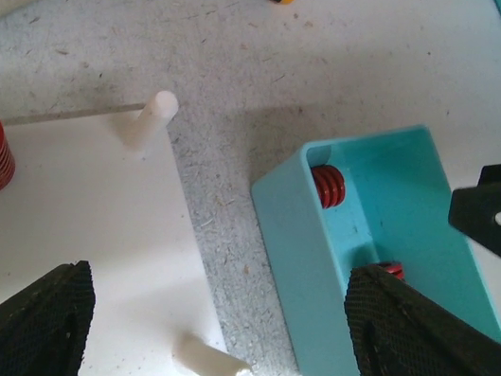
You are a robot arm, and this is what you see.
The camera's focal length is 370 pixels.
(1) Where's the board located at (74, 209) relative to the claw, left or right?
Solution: It's left for the board located at (74, 209).
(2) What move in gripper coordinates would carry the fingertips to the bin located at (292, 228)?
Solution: The hand-frame displacement from the fingertips to the bin located at (292, 228) is 0.04 meters right, 0.05 meters down and 0.10 meters forward.
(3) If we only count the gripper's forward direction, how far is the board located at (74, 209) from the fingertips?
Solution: Roughly 0.09 meters.
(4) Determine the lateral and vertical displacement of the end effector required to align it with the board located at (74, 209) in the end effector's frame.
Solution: In the gripper frame, pointing the fingers straight at the board located at (74, 209) calls for a shift of 0.08 meters left and 0.04 meters down.
